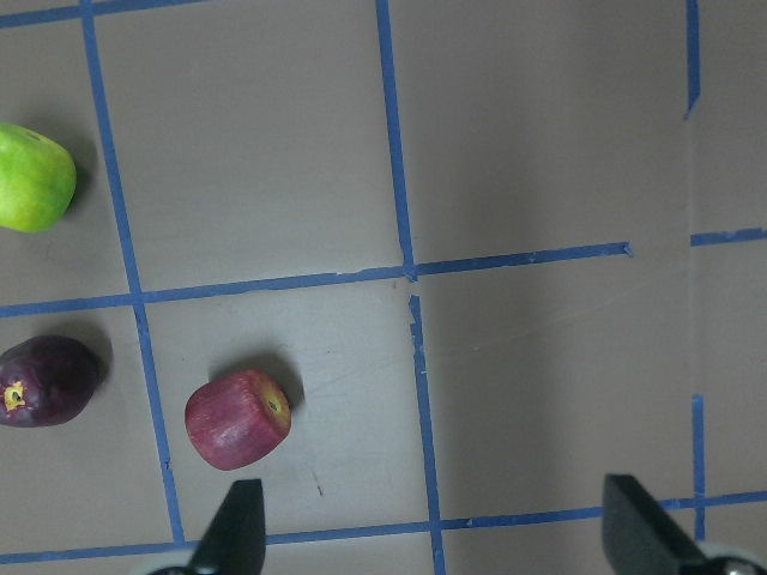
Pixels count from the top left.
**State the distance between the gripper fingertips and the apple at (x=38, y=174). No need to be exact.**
approx. 16 inches

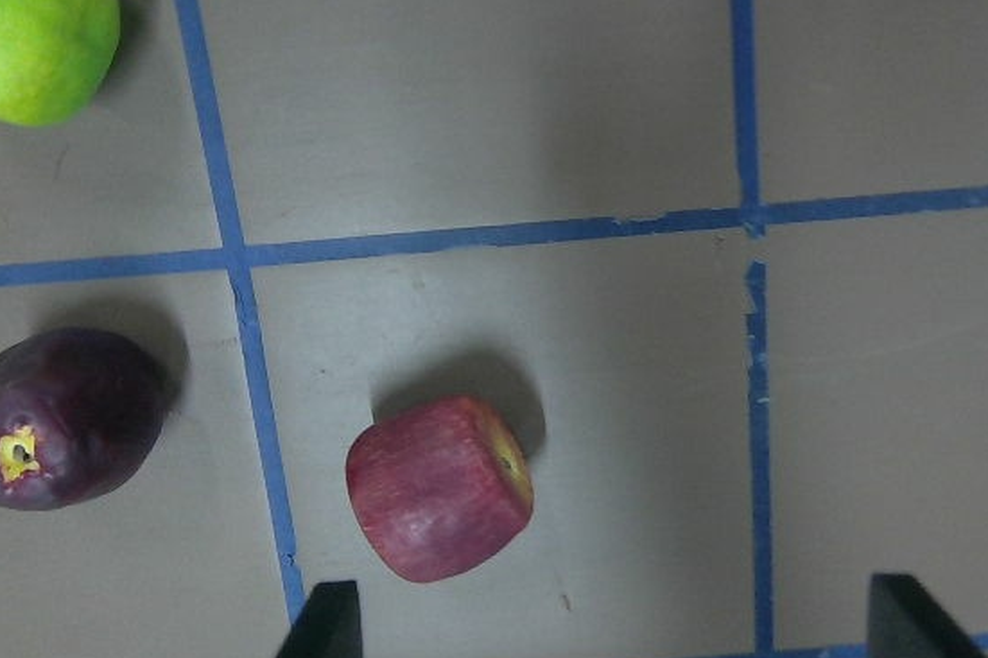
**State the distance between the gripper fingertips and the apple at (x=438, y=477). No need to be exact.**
approx. 8 inches

